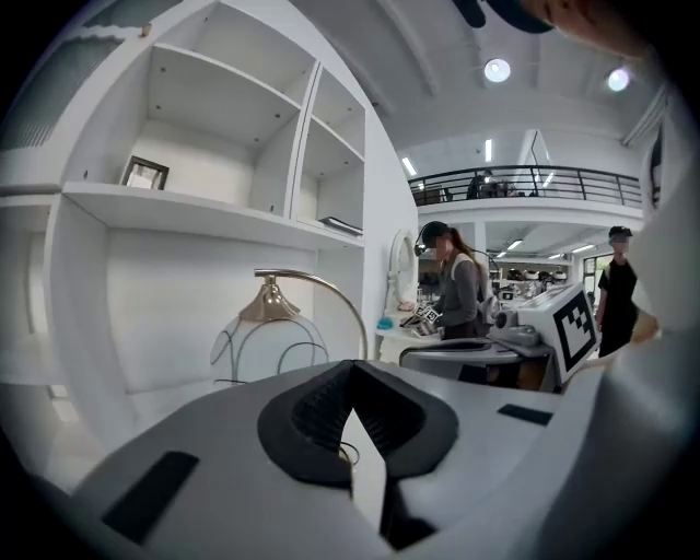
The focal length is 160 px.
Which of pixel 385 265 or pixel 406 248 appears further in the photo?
pixel 406 248

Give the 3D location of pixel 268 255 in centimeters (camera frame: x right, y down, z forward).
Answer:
(-28.4, -8.4, 53.1)

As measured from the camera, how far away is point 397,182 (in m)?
1.51

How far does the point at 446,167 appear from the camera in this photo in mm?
3546

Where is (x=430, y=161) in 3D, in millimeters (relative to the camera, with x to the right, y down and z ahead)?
(2166, -3232, 3679)

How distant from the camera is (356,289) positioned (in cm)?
57.7

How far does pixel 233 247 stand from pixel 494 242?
5486 millimetres

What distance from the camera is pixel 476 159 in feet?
10.09

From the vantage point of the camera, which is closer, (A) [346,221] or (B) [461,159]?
(A) [346,221]

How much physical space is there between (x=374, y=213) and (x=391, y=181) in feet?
1.78

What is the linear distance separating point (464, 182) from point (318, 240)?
4.73 meters

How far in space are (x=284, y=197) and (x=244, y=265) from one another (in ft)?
0.92

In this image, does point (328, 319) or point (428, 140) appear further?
point (428, 140)

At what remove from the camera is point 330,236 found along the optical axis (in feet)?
1.38

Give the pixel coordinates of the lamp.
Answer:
(275, 323)

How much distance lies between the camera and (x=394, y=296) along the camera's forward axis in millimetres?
1417

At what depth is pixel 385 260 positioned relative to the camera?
1302 mm

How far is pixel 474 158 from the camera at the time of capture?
10.160ft
